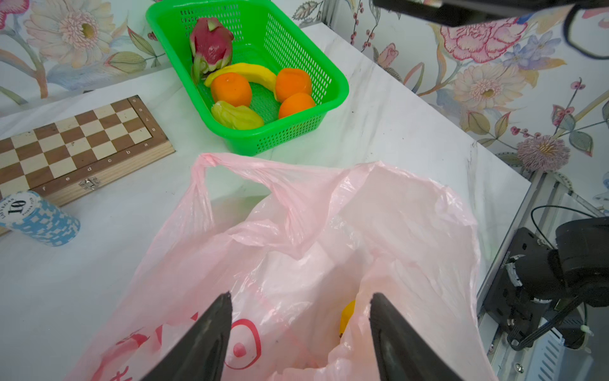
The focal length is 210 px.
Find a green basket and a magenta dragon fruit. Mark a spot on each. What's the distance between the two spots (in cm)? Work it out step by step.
Green basket: pixel (271, 44), depth: about 51.8 cm
Magenta dragon fruit: pixel (212, 38), depth: about 42.3 cm
Gap across the image: about 11.4 cm
Depth gap = 51.8 - 42.3 = 9.5 cm
Distance = sqrt(gap across the image^2 + depth gap^2) = sqrt(11.4^2 + 9.5^2) = 14.8 cm
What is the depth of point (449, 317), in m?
0.199
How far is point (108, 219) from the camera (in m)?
0.306
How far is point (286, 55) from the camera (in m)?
0.490
